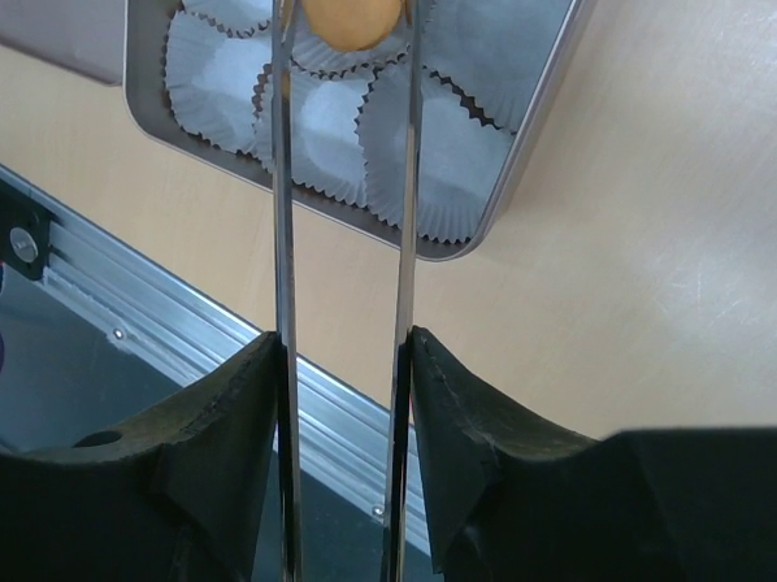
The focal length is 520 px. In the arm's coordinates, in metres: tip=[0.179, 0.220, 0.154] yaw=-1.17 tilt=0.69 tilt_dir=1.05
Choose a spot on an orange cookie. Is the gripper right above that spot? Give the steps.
Orange cookie: at (352, 4)
Going straight down, the gripper lands at: (432, 263)
Error right in the image ≈ -0.037 m
Error up in the image ≈ 0.100 m
Image right, in the arm's axes = (cos(yaw), sin(yaw)) = (cos(-1.17), sin(-1.17)) = (0.390, -0.921)
Image up, in the arm's axes = (-sin(yaw), cos(yaw)) = (0.921, 0.390)
Move = error right × image right + error up × image up = -0.037 × (0.390, -0.921) + 0.100 × (0.921, 0.390) = (0.078, 0.073) m
Goal = tip + move = (0.179, 0.220) + (0.078, 0.073) = (0.257, 0.293) m
Distance to move = √(0.078² + 0.073²) = 0.107 m
Lined up (within 0.02 m)? 0.107 ≥ 0.02, so no
